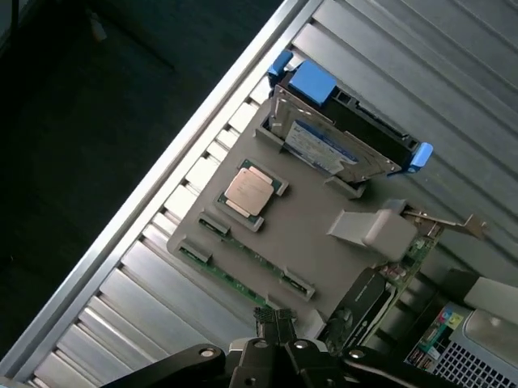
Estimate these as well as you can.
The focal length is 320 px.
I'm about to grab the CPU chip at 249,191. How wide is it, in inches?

I'd say 1.7 in.

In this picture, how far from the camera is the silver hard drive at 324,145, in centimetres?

It's about 25.9 cm away.

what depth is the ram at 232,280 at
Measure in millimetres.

I'd estimate 340 mm.

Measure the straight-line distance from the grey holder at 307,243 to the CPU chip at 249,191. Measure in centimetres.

Estimated: 8.7 cm.

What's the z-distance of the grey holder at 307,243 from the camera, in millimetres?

354 mm.

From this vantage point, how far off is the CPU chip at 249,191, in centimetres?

I'd estimate 34.2 cm.

